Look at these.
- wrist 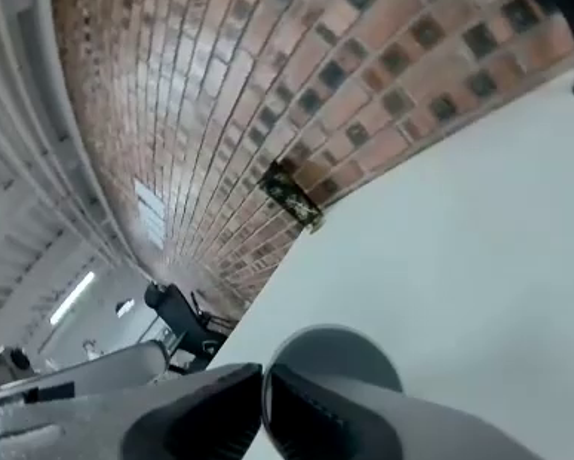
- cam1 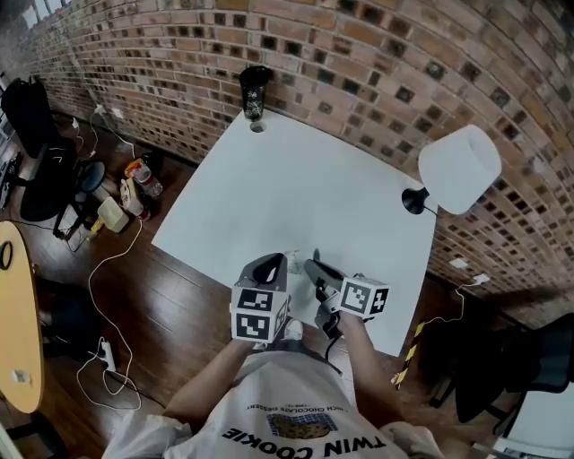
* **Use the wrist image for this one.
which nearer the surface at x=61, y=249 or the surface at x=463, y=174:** the surface at x=463, y=174
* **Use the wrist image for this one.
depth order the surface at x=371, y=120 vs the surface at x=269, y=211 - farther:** the surface at x=269, y=211
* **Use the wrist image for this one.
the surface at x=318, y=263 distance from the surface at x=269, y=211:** 44.2 centimeters
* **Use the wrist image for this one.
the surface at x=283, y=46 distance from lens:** 40.7 centimeters
